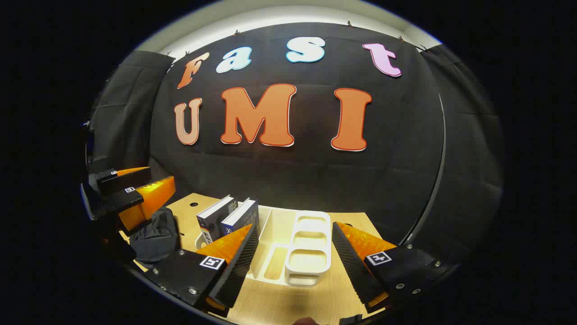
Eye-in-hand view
### Depth of the point at [377, 139] from the viewer? Tell me briefly.
Maybe 508 mm.

### Depth of the point at [260, 195] from the viewer? Tell me briefly.
Maybe 718 mm.

### Depth of the point at [221, 97] from the viewer? Tell me briefly.
Maybe 567 mm.

### Depth of the point at [372, 152] from the viewer? Tell me briefly.
Maybe 535 mm.

### Depth of the point at [212, 236] from the viewer? Tell me briefly.
Maybe 275 mm.

### Depth of the point at [337, 203] from the viewer? Tell me briefly.
Maybe 657 mm.

